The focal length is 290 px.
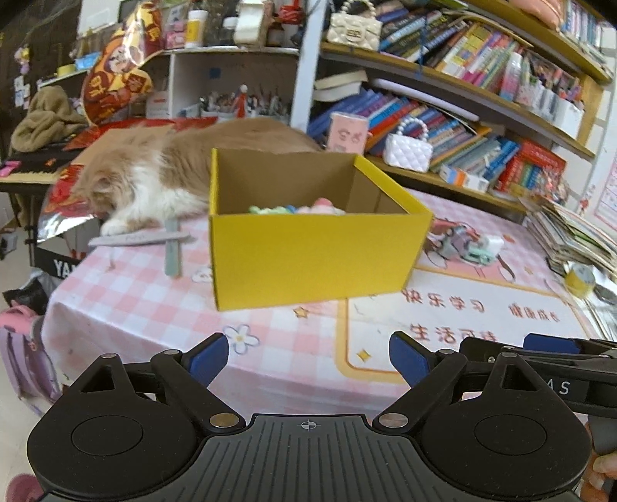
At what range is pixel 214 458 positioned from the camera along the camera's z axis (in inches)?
1.82

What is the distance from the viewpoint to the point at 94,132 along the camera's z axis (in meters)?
0.622

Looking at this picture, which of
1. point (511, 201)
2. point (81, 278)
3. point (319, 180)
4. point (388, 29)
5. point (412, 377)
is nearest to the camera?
point (412, 377)

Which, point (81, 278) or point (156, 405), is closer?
point (156, 405)

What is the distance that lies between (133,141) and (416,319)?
497 mm

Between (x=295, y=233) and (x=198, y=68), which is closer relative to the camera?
(x=295, y=233)

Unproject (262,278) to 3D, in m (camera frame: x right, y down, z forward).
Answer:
(-0.048, 0.012, 0.281)

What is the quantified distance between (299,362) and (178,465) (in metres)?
0.224

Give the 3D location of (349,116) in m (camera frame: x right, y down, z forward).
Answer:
(0.081, -0.307, 0.533)

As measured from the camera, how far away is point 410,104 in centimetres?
64.6

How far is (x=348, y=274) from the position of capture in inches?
12.05

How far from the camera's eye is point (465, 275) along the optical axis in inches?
16.62

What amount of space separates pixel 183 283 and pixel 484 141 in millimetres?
824

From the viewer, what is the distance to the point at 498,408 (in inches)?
2.20

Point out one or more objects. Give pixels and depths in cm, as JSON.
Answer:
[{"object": "cat", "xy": [154, 178], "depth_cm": 38.6}, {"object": "yellow box", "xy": [312, 251], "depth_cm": 27.2}]

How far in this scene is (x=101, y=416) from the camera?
0.051 meters

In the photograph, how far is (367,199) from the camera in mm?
428

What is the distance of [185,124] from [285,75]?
1.230 feet
